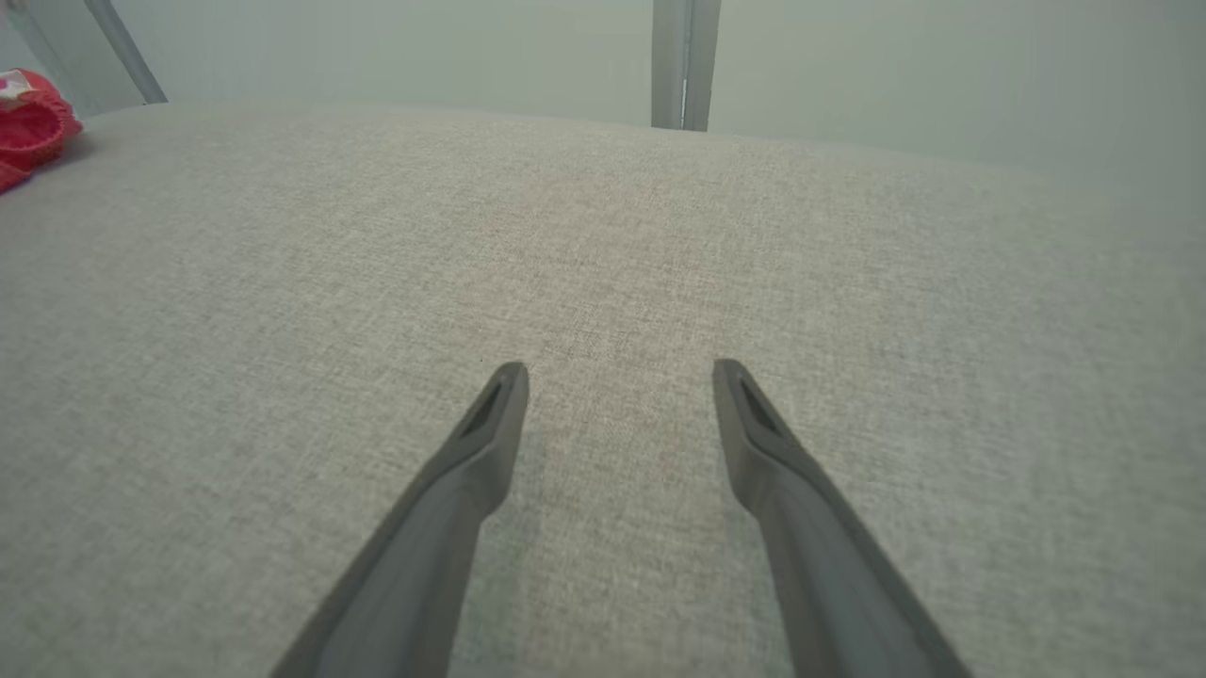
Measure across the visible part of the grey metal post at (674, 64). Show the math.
Physical size ≈ 6.5 cm
Endpoints: (651, 63), (713, 66)
Size in the image = √((713 − 651)² + (66 − 63)²) = 62 px
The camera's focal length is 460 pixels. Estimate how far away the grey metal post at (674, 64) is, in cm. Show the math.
Depth = focal length × physical size / size in the image = 460 × 6.5 / 62 = 48.2 cm
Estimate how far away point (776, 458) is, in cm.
8.1
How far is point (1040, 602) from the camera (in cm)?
8.0
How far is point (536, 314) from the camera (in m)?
0.147
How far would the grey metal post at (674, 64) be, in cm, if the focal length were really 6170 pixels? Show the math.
Depth = focal length × physical size / size in the image = 6170 × 6.5 / 62 = 646.9 cm
